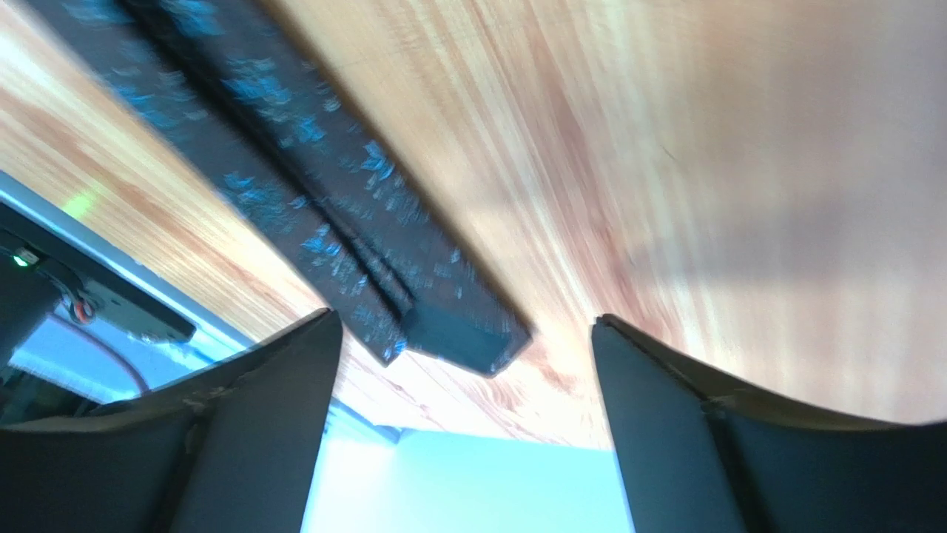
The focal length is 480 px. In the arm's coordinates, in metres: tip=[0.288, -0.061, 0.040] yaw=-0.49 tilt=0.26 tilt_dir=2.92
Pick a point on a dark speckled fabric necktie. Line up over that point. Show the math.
Dark speckled fabric necktie: pixel (195, 58)
Where the gripper would land: (485, 251)
Error right in the image ~ -0.080 m
Error up in the image ~ 0.063 m
Image right, in the arm's axes = (cos(yaw), sin(yaw)) = (cos(-0.49), sin(-0.49)) = (0.882, -0.471)
Image up, in the arm's axes = (-sin(yaw), cos(yaw)) = (0.471, 0.882)
Move = error right * image right + error up * image up = -0.080 * (0.882, -0.471) + 0.063 * (0.471, 0.882) = (-0.041, 0.093) m
Goal = tip + move = (0.288, -0.061) + (-0.041, 0.093) = (0.247, 0.032) m
Length of the move = sqrt((-0.041)**2 + 0.093**2) = 0.102 m
Lined up before moving (within 0.02 m)? 0.102 >= 0.02, so no
